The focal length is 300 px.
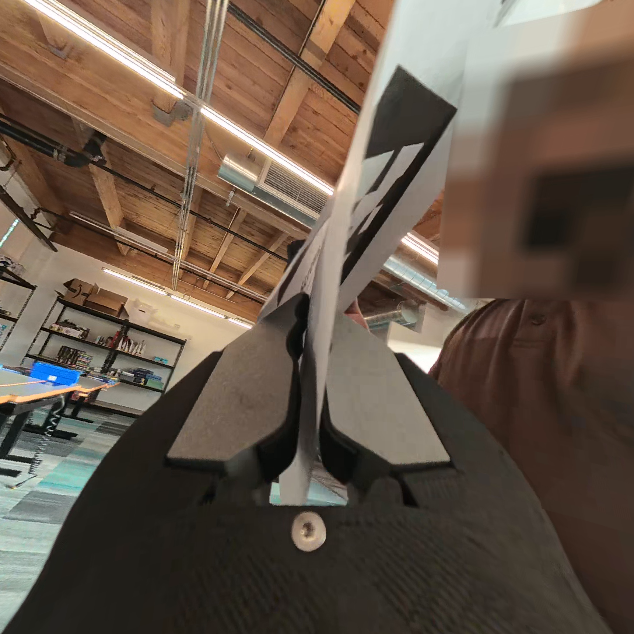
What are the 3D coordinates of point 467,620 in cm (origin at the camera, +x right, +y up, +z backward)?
(2.1, -4.2, -4.0)

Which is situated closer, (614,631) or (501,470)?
(501,470)

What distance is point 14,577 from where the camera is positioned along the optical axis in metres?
1.319

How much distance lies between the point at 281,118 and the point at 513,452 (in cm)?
272.4

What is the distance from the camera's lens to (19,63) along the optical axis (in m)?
2.308

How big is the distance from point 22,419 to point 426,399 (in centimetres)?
366.0

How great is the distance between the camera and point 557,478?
223 mm

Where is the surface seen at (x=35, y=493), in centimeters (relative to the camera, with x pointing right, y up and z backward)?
(-205.2, -128.5, -207.3)

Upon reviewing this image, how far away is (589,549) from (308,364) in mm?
223

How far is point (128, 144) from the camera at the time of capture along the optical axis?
9.004 feet

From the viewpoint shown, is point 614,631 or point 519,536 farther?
point 614,631

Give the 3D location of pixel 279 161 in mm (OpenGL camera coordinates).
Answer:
(-231, 937, -1815)

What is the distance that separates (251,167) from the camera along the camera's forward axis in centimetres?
246.4

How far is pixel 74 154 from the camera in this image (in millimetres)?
3162

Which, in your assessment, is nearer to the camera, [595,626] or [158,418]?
[595,626]

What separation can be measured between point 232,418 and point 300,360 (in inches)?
1.83

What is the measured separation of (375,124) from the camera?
0.095m

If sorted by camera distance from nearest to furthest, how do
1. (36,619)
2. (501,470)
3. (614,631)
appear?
(36,619), (501,470), (614,631)

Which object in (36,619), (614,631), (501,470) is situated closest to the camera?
(36,619)

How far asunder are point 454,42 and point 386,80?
21 mm

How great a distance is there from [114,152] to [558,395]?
16.442 feet

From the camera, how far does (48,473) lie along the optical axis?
2.417m

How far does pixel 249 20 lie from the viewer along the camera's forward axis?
1.681m
